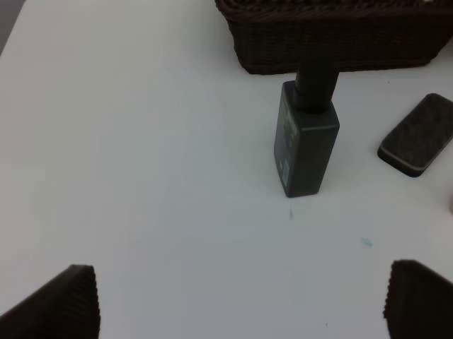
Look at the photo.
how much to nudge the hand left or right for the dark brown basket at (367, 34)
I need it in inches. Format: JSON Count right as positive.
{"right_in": 5.7}
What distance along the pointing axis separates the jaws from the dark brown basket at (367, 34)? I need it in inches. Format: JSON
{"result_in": 15.1}
